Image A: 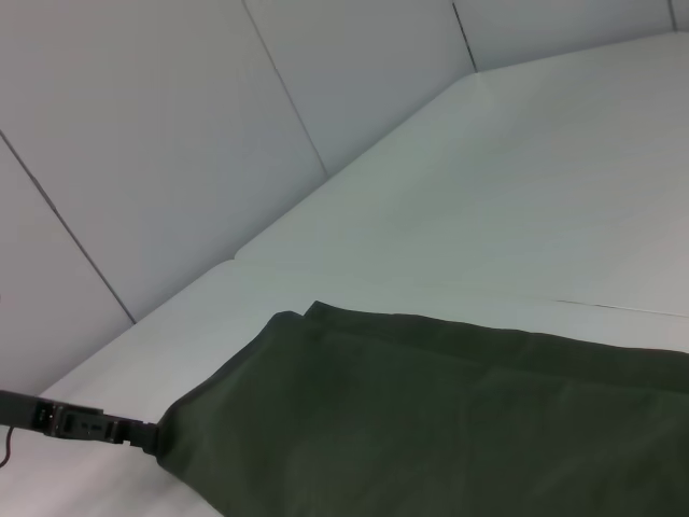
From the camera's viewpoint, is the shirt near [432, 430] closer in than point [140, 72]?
yes
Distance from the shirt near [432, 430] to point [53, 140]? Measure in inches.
24.0
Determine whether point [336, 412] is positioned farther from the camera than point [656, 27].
no
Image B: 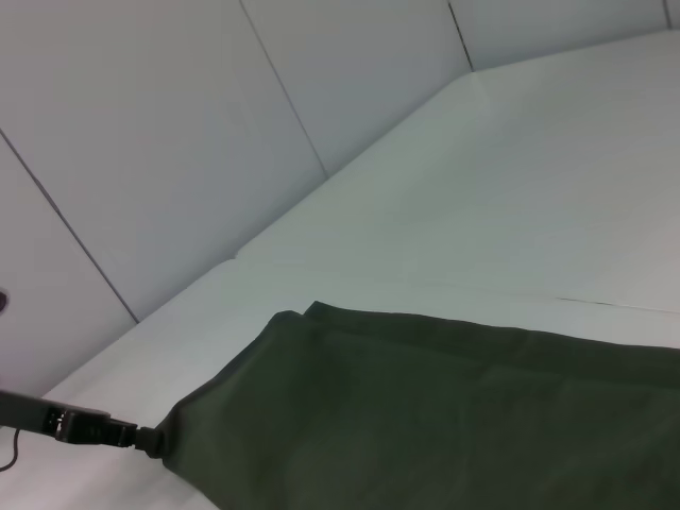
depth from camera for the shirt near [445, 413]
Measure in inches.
17.4
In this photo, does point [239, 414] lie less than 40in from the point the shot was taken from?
yes
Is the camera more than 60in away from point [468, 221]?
no
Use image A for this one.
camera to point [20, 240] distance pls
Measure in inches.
31.4
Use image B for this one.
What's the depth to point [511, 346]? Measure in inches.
18.5
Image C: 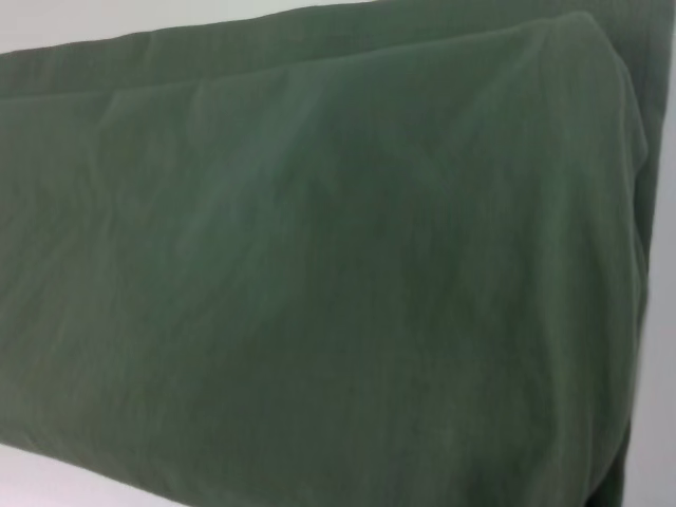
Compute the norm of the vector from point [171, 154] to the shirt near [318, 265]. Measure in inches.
4.5
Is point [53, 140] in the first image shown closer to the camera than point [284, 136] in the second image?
yes
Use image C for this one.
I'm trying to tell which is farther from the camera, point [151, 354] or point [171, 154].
point [171, 154]
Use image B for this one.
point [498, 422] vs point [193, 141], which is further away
point [193, 141]
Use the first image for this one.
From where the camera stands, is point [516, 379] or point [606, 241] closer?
point [516, 379]
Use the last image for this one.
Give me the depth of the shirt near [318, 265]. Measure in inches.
10.3
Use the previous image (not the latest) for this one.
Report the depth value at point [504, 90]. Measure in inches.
39.8
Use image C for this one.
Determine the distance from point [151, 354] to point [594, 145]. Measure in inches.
7.7
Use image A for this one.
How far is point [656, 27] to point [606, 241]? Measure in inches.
20.9
